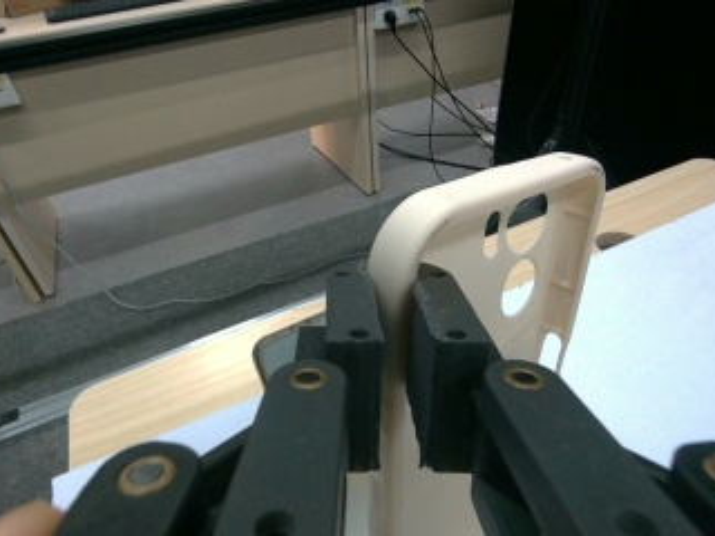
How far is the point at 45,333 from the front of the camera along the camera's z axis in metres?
1.43

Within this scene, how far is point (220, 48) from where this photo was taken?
1390mm

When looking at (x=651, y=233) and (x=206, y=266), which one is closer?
(x=651, y=233)

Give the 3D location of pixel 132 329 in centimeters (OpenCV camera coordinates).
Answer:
(-66.7, 18.3, 142.1)

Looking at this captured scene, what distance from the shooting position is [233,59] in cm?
142.4

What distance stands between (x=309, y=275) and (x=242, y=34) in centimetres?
74.1

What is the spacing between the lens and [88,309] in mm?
1505

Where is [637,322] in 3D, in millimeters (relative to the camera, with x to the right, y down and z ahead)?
(232, 45, 405)

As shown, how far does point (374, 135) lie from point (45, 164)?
3.446 feet

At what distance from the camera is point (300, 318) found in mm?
467

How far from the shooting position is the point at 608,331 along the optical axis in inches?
15.67

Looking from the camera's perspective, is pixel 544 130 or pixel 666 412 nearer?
pixel 666 412

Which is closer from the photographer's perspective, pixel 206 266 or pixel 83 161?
pixel 83 161

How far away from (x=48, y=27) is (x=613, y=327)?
136.2 centimetres

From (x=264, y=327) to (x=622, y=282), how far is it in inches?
13.09

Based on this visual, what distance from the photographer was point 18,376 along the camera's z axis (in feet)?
4.29

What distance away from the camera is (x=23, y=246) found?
146.8cm
